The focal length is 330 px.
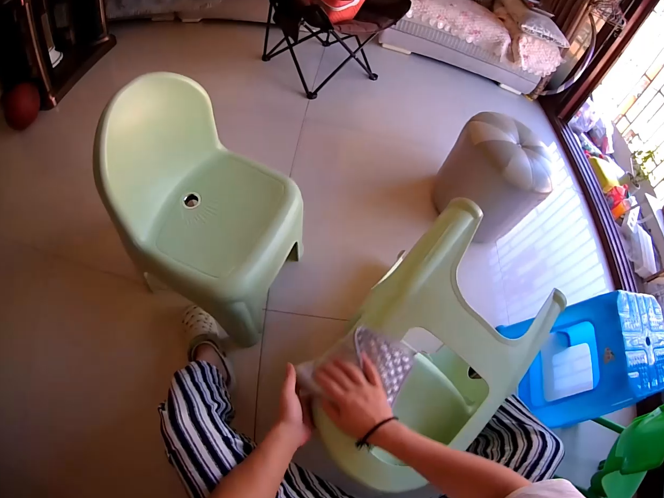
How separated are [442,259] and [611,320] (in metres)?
0.459

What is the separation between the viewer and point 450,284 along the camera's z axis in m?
0.560

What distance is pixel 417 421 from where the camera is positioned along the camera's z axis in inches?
22.92

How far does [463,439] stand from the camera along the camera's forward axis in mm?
487

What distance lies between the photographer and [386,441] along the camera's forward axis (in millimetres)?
389

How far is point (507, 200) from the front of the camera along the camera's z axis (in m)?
0.857

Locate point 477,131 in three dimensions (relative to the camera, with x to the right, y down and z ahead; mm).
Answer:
(445, -364, 903)

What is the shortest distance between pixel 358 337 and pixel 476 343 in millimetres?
208

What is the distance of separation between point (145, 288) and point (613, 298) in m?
1.250

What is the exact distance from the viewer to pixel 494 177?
835 millimetres

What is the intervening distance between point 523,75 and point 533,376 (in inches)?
70.91

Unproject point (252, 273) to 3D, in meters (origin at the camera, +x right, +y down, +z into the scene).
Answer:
(-0.155, 0.048, 0.626)

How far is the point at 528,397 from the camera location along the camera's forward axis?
28.51 inches

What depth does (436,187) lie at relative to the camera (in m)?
1.106

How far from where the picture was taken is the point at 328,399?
1.503ft

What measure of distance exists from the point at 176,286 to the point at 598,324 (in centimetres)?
96.4

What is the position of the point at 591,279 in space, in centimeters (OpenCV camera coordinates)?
(212.4, 28.8, 210.0)
